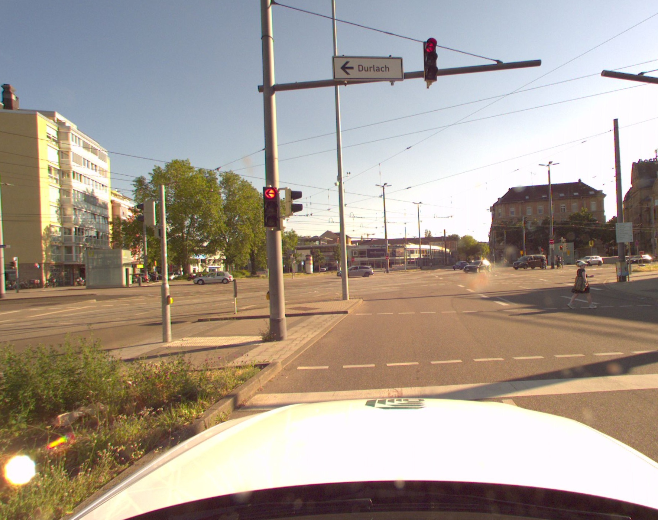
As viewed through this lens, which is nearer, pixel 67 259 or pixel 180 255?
pixel 67 259

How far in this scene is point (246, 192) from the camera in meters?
76.2

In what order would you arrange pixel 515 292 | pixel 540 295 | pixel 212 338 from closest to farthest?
pixel 212 338 < pixel 540 295 < pixel 515 292

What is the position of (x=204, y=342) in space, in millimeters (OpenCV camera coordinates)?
(-2585, 1773, 8397)

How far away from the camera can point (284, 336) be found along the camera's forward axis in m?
7.89

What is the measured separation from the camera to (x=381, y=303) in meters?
14.3

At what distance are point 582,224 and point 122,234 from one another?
8645 centimetres

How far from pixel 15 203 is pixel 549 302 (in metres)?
63.8

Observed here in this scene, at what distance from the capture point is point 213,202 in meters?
60.6

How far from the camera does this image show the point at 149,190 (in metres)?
69.3

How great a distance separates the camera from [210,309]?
15457 millimetres

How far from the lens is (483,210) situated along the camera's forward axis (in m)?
28.4

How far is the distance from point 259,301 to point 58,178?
5527 cm

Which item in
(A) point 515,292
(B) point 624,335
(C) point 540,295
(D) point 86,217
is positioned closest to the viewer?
(B) point 624,335

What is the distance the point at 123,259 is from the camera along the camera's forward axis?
45.1 m

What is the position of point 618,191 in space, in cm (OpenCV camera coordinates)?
(1856, -435, 2025)

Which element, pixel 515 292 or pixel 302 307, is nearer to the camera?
pixel 302 307

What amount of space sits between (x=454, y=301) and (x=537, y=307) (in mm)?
3495

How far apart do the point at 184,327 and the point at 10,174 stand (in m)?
57.2

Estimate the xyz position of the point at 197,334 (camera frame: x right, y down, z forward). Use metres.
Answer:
(-3.11, 1.81, 9.57)

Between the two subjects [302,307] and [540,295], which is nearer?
[302,307]

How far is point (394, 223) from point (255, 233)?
4986 cm

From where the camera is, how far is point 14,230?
5396 centimetres
